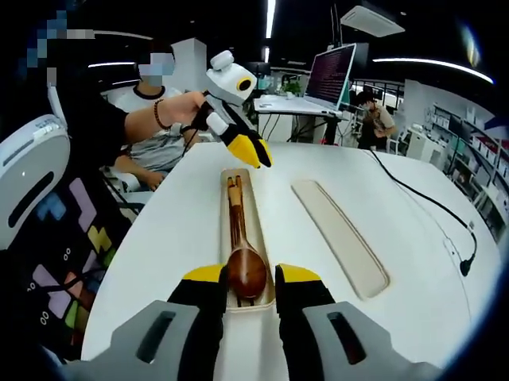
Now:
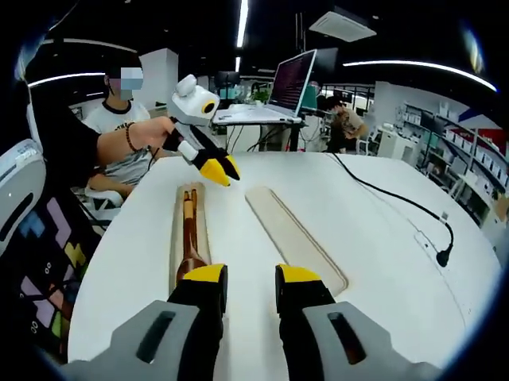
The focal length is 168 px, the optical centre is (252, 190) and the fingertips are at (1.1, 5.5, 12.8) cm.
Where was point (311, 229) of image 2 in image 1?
[356, 224]
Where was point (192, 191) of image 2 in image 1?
[236, 177]
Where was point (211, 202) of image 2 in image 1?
[257, 190]
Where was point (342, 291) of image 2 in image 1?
[384, 288]
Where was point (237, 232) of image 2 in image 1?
[287, 222]
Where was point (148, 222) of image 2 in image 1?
[187, 207]
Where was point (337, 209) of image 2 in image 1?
[378, 207]
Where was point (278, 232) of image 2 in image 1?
[326, 224]
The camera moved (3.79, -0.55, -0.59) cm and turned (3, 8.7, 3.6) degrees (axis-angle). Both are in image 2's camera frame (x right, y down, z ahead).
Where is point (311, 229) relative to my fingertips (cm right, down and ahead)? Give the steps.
In image 1: (356, 224)
Lens distortion: too large to triangulate
Estimated depth ~ 24.5 cm
Right of the camera ~ 9.1 cm
Down from the camera ~ 6.2 cm
Offset = (right, down, depth) - fingertips = (9.1, 6.2, 24.5) - (1.1, 5.5, 12.8) = (8.0, 0.7, 11.7) cm
Between the fingers? no
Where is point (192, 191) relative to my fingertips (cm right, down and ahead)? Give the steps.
In image 1: (236, 177)
Lens distortion: too large to triangulate
Estimated depth ~ 31.2 cm
Right of the camera ~ -11.8 cm
Down from the camera ~ 0.3 cm
Offset = (right, down, depth) - fingertips = (-11.8, 0.3, 31.2) - (1.1, 5.5, 12.8) = (-12.9, -5.2, 18.4) cm
Between the fingers? no
